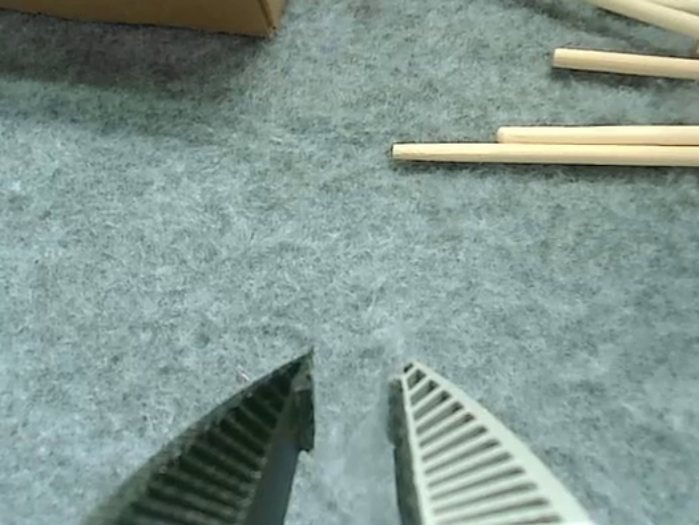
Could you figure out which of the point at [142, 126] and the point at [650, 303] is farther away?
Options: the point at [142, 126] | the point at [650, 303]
the point at [142, 126]
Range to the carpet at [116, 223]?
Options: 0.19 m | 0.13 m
0.19 m
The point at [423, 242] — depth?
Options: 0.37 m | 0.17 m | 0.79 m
0.17 m
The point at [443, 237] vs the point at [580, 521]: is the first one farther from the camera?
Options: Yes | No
Yes
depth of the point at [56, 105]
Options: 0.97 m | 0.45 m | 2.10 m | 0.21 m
0.21 m
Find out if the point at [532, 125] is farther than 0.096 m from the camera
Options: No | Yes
Yes
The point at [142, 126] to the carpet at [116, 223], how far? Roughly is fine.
0.03 m
